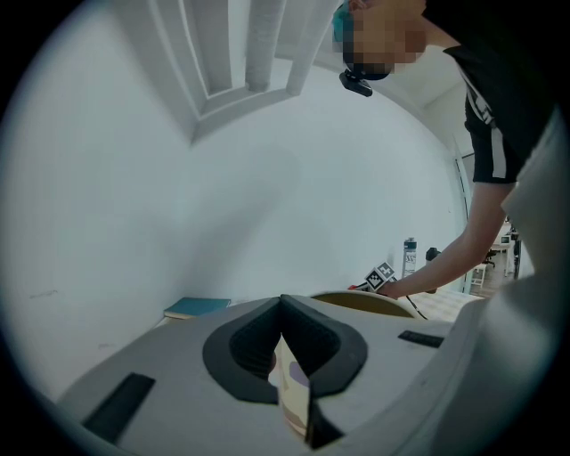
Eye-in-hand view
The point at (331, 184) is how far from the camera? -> 64.1 centimeters
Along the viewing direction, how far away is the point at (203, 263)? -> 50.7 centimeters
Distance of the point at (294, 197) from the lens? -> 59.9 centimeters
